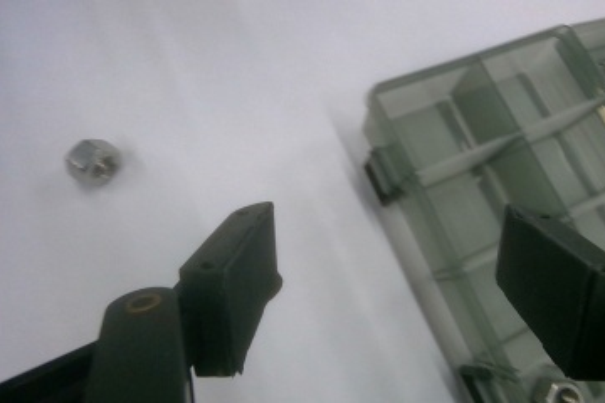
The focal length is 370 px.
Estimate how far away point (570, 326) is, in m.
0.073
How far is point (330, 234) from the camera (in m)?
0.198
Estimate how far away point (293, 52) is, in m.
0.225
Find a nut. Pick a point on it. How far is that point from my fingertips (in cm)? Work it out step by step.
Where the fingertips would meet: at (382, 229), depth ~ 11.2 cm
Nut: at (93, 158), depth ~ 17.3 cm
Forward = object depth - fingertip depth = 17.3 - 11.2 = 6.1 cm
Right of the fingertips ~ -13.3 cm
Down from the fingertips ~ -2.9 cm
Total distance = sqrt(forward**2 + right**2 + down**2) = sqrt(6.1**2 + (-13.3)**2 + (-2.9)**2) = 14.9 cm
